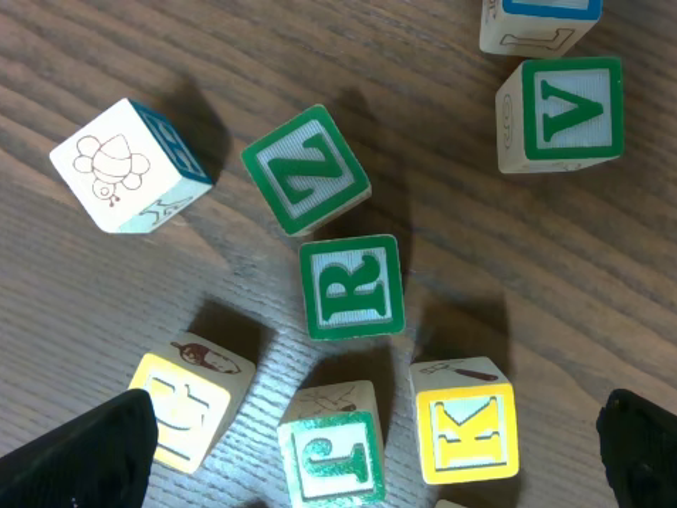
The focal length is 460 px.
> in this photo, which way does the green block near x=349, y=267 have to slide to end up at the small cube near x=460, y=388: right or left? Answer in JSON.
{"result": "right"}
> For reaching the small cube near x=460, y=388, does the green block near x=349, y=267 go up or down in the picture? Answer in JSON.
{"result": "down"}
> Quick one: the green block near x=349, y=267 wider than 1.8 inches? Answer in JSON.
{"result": false}
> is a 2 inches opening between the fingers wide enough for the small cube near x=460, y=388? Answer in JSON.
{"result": true}
